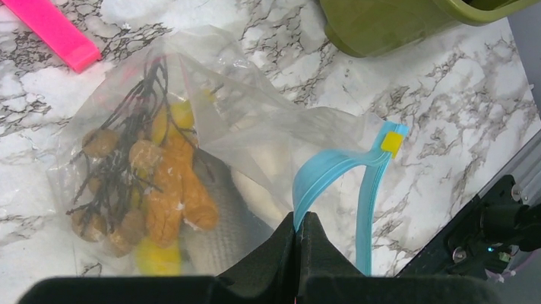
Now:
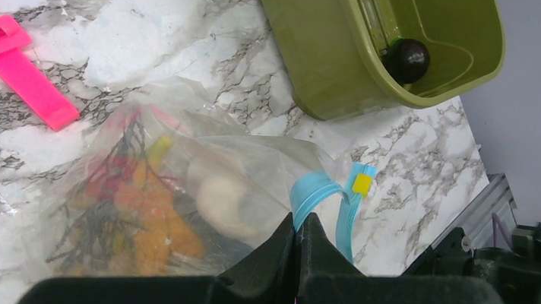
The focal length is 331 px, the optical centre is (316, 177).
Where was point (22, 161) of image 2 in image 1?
[48, 105]
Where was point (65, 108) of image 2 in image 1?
[86, 48]
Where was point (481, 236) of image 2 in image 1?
[533, 184]
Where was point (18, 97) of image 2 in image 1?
[36, 36]
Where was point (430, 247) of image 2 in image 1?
[477, 196]
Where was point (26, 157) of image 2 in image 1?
[52, 101]
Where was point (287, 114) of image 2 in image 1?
[320, 51]
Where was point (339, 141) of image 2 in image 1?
[377, 81]
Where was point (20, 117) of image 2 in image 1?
[41, 58]
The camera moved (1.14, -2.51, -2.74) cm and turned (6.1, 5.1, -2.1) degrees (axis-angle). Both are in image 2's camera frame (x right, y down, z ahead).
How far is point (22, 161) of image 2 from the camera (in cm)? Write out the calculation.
Same point in image 1: (48, 105)
Lens distortion: small
Without the rotation = (48, 105) rotated by (-6.1, -5.1, 2.1) degrees = (4, 126)
Disparity in y = 126 - 161 = -35 px
Pixels from centre = 126 - 177 = -51 px
Depth = (focal length * move down - pixels from centre * move ahead) / disparity = (331 * (-2.51) - (-51) * (-2.74)) / (-35) = (-830.81 - 139.74) / (-35) = -970.55 / (-35) = 27.7 cm
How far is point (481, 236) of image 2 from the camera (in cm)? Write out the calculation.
Same point in image 1: (533, 184)
Lens distortion: small
Without the rotation = (533, 184) rotated by (-6.1, -5.1, 2.1) degrees = (494, 225)
Disparity in x = 494 - 481 = 13 px
Pixels from centre = 494 - 316 = 178 px
Depth = (focal length * move right - pixels from centre * move ahead) / disparity = (331 * 1.14 - 178 * (-2.74)) / 13 = (377.34 - (-487.72)) / 13 = 865.06 / 13 = 66.5 cm
